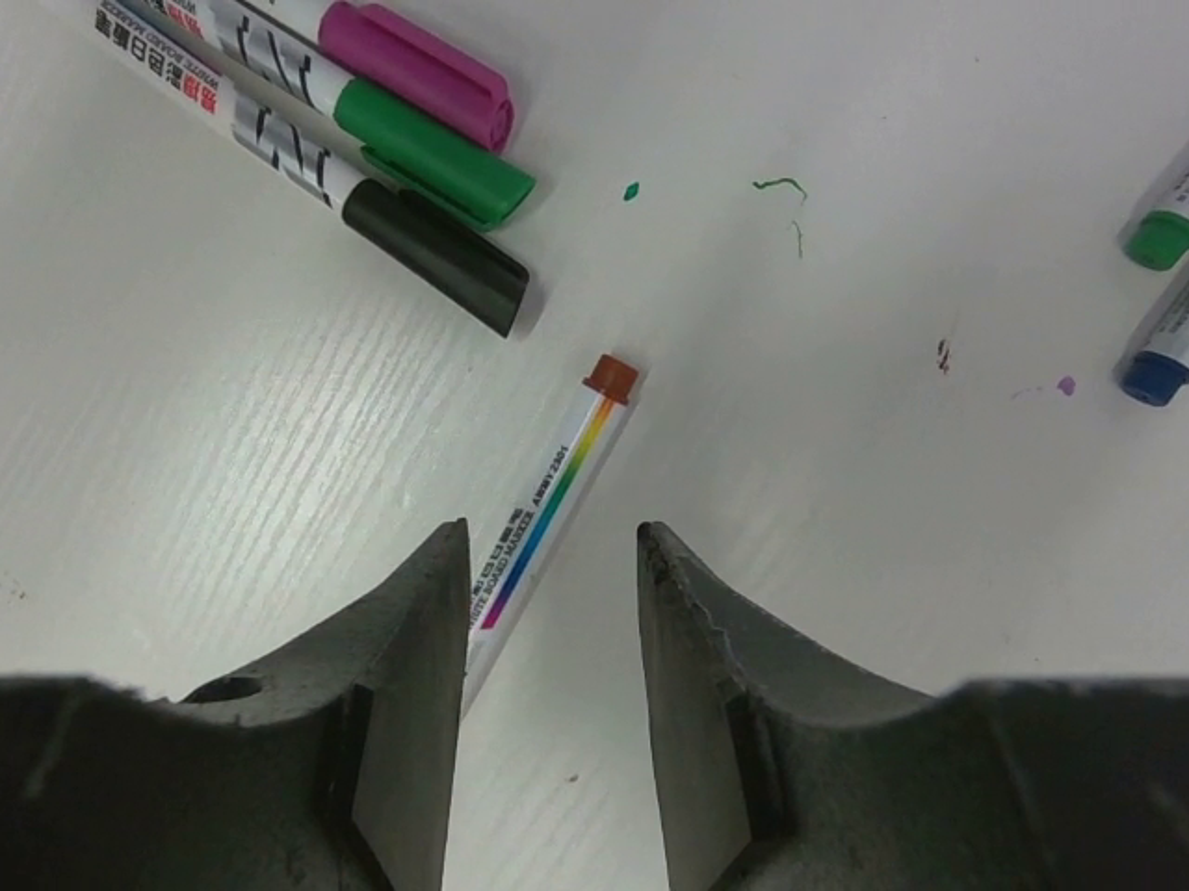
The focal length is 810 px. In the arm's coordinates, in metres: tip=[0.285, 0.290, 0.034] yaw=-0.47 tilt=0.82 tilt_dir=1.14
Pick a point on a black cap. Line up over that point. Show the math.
Black cap: at (452, 258)
Going straight down, the gripper lands at: (556, 523)
Offset right in the picture: about -0.020 m
Offset up in the picture: about 0.054 m
Picture right, in the arm's axes = (cos(yaw), sin(yaw)) = (cos(-0.47), sin(-0.47)) = (0.892, -0.453)
Picture up, in the arm's axes = (-sin(yaw), cos(yaw)) = (0.453, 0.892)
Move = offset right * picture right + offset up * picture up = -0.020 * (0.892, -0.453) + 0.054 * (0.453, 0.892) = (0.007, 0.057) m
Target = tip + move = (0.285, 0.290) + (0.007, 0.057) = (0.292, 0.347) m
Distance to move = sqrt(0.007^2 + 0.057^2) = 0.057 m
Lined up to begin with (within 0.02 m)? 0.057 >= 0.02, so no
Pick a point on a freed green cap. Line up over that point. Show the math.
Freed green cap: at (1169, 236)
Going straight down, the gripper lands at: (556, 523)
Offset right in the picture: about 0.120 m
Offset up in the picture: about 0.058 m
Picture right, in the arm's axes = (cos(yaw), sin(yaw)) = (cos(-0.47), sin(-0.47)) = (0.892, -0.453)
Picture up, in the arm's axes = (-sin(yaw), cos(yaw)) = (0.453, 0.892)
Move = offset right * picture right + offset up * picture up = 0.120 * (0.892, -0.453) + 0.058 * (0.453, 0.892) = (0.133, -0.003) m
Target = tip + move = (0.285, 0.290) + (0.133, -0.003) = (0.418, 0.287) m
Distance to move = sqrt(0.133^2 + (-0.003)^2) = 0.133 m
Lined up to begin with (within 0.02 m)? 0.133 >= 0.02, so no
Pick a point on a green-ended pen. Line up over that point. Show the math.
Green-ended pen: at (415, 147)
Going straight down, the gripper lands at: (556, 523)
Offset right in the picture: about -0.028 m
Offset up in the picture: about 0.075 m
Picture right, in the arm's axes = (cos(yaw), sin(yaw)) = (cos(-0.47), sin(-0.47)) = (0.892, -0.453)
Picture up, in the arm's axes = (-sin(yaw), cos(yaw)) = (0.453, 0.892)
Move = offset right * picture right + offset up * picture up = -0.028 * (0.892, -0.453) + 0.075 * (0.453, 0.892) = (0.009, 0.080) m
Target = tip + move = (0.285, 0.290) + (0.009, 0.080) = (0.294, 0.370) m
Distance to move = sqrt(0.009^2 + 0.080^2) = 0.081 m
Lined up to begin with (within 0.02 m)? 0.081 >= 0.02, so no
